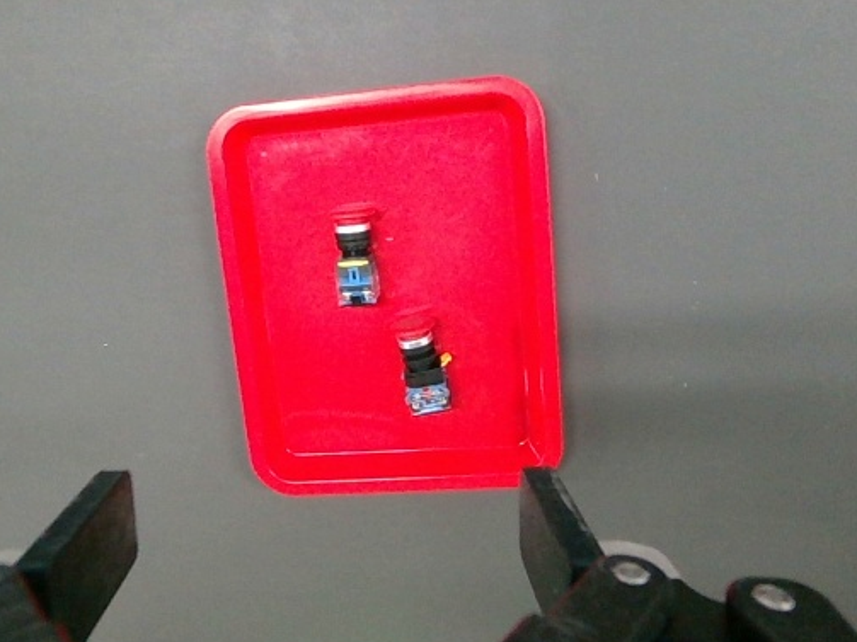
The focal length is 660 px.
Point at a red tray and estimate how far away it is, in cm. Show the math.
Location: (447, 157)
Edges: (373, 93), (398, 489)
Apparent size = √((398 − 373)² + (489 − 93)²) = 397 px
True size ≈ 32.8 cm
Distance = focal length × true size ÷ apparent size = 660 × 32.8 ÷ 397 = 54.5 cm
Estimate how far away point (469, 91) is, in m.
0.501
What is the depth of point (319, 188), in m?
0.548
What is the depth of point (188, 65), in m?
0.544
